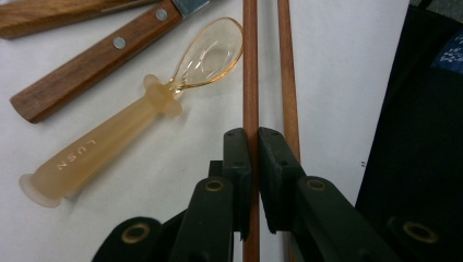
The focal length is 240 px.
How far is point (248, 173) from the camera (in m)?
0.075
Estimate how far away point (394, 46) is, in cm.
14.6
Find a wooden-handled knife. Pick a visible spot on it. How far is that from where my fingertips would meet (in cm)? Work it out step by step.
Where the fingertips would meet: pixel (251, 146), depth ≈ 11.4 cm
Wooden-handled knife: pixel (45, 96), depth ≈ 12.0 cm
Forward = object depth - fingertip depth = 12.0 - 11.4 = 0.6 cm
Right of the fingertips ≈ -10.5 cm
Down from the fingertips ≈ -2.5 cm
Total distance = √(forward² + right² + down²) = √(0.6² + (-10.5)² + (-2.5)²) = 10.8 cm
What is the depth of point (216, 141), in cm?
13.1
